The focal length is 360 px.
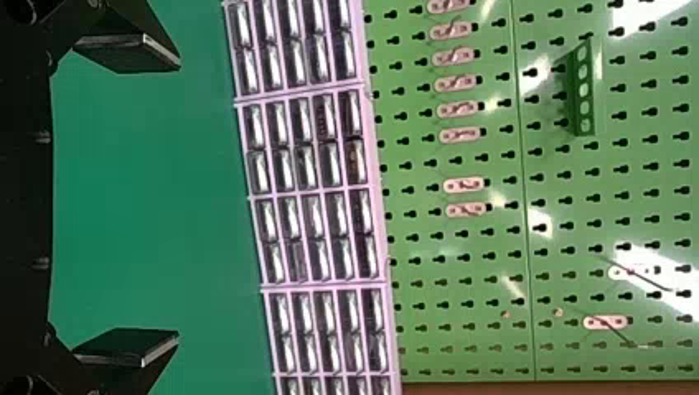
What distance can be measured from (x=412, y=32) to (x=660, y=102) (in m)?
0.467

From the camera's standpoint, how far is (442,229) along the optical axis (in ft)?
2.382

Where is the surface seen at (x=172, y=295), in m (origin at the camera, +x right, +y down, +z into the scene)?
(-0.211, 0.112, 0.416)

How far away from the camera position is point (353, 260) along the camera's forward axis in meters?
0.608

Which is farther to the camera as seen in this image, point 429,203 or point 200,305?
point 429,203

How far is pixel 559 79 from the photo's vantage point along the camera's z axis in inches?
25.94

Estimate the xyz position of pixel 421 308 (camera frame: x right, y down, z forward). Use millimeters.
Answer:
(149, 230, 757)

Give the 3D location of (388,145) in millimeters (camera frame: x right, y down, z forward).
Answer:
(75, -113, 727)

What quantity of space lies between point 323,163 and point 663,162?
2.035 ft

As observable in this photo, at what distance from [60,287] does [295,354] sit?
1.410ft

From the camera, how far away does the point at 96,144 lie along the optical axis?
331 mm

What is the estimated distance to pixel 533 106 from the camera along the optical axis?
67.2cm

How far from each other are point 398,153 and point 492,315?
15.15 inches

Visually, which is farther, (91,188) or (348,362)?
(348,362)

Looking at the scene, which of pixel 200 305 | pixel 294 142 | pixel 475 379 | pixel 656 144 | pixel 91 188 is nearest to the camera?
pixel 91 188

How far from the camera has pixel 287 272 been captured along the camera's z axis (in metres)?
0.630

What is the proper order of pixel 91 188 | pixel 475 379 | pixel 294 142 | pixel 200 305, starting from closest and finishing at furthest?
pixel 91 188
pixel 200 305
pixel 294 142
pixel 475 379

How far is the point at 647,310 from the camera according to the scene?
2.229 feet

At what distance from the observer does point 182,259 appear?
1.443 feet

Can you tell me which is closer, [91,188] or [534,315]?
[91,188]

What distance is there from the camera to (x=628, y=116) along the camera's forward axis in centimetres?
64.6

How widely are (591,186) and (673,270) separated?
22.1cm

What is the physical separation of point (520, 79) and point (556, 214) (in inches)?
10.60
